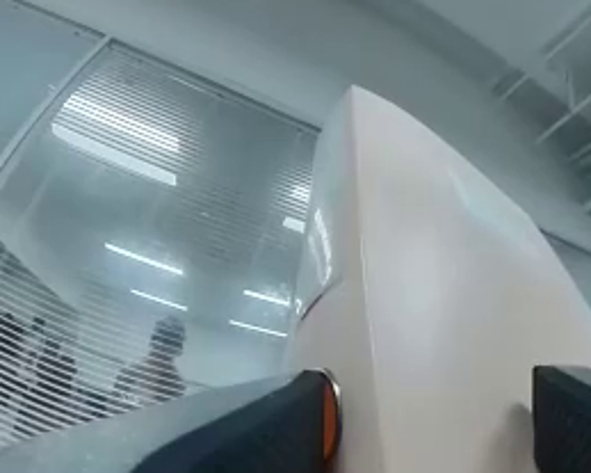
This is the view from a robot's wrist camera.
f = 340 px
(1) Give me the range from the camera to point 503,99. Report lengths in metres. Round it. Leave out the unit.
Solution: 2.09
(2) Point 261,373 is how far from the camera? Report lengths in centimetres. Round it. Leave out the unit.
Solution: 109
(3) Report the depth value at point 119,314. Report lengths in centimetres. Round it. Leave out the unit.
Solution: 106
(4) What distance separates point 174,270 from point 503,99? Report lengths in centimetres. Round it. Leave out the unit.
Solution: 236
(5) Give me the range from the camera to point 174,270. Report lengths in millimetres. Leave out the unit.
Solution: 1156
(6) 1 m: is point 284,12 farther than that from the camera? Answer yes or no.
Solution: Yes.
